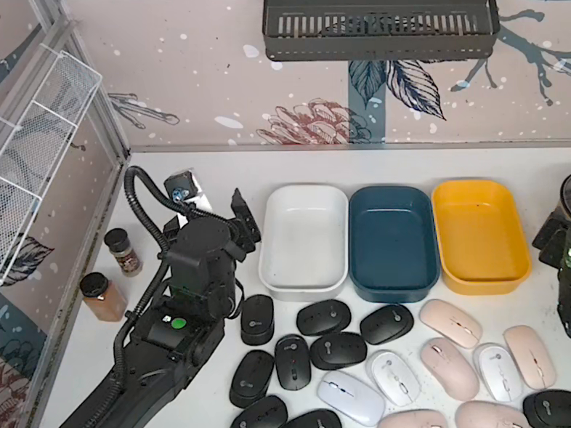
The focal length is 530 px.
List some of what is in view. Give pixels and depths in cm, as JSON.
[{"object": "black mouse", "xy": [390, 322], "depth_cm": 92.5}, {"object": "black mouse", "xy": [258, 309], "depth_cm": 95.5}, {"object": "black mouse", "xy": [253, 370], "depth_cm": 87.6}, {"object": "black mouse", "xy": [258, 423], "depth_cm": 81.1}, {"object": "black mouse centre small", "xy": [294, 367], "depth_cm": 87.2}, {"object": "black mouse", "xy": [326, 315], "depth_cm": 92.8}]
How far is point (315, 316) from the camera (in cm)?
93.6
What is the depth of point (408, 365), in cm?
88.8
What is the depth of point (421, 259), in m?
1.027
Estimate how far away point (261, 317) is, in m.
0.939
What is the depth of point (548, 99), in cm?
118.8
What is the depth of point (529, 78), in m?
1.150
